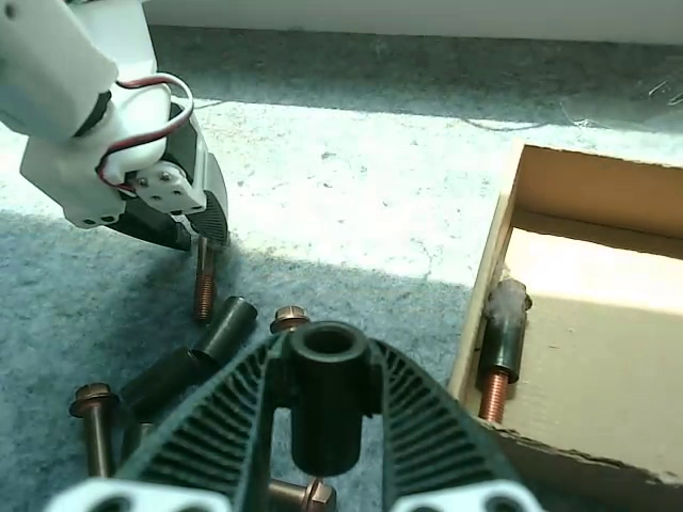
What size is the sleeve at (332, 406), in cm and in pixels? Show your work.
Real span ≈ 3.9 cm
Edge pixels: (322, 321), (340, 474)
Span in the image = √((340 - 322)² + (474 - 321)²) = 154 px
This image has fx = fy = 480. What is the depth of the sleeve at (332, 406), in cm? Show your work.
Depth = focal length · real span / span in the image = 480 · 3.9 / 154 = 12.2 cm
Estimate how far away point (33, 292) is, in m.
0.28
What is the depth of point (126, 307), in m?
0.27
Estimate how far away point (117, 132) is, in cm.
18.9
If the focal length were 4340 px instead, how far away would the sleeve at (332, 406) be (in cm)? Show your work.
Depth = focal length · real span / span in the image = 4340 · 3.9 / 154 = 109.9 cm
